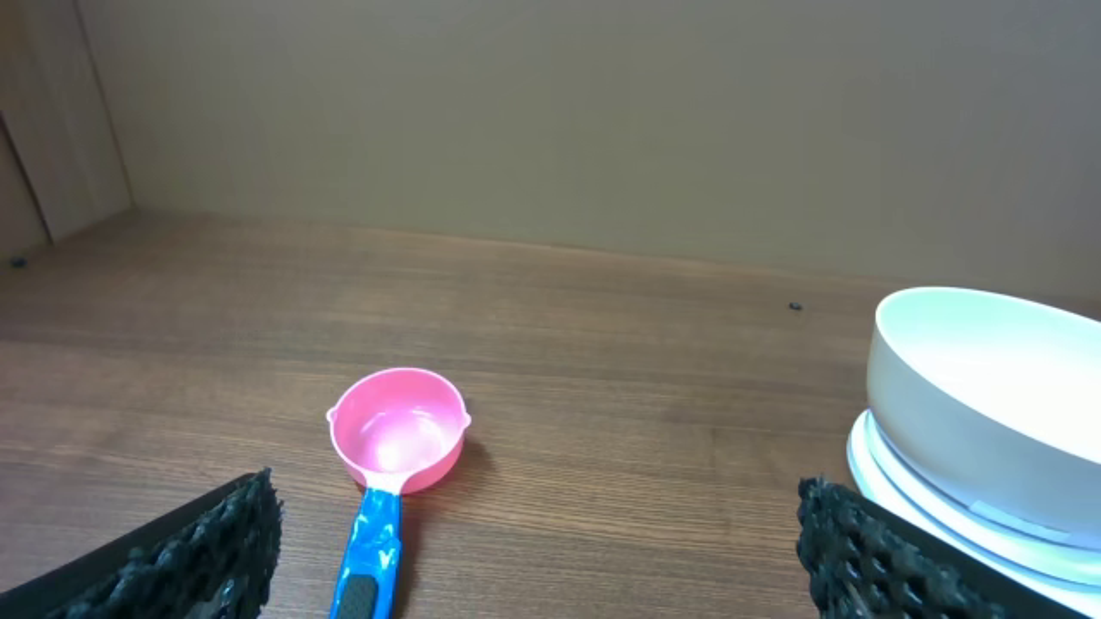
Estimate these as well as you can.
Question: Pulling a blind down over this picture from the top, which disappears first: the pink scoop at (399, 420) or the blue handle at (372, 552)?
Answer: The pink scoop

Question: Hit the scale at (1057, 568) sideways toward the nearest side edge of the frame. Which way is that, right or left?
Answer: Right

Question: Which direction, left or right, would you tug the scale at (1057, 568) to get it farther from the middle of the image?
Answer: Right

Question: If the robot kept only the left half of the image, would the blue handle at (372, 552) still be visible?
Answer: Yes

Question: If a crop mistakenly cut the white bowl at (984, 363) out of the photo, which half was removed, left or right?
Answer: Right

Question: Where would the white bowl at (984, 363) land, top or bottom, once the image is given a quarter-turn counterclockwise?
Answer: Top

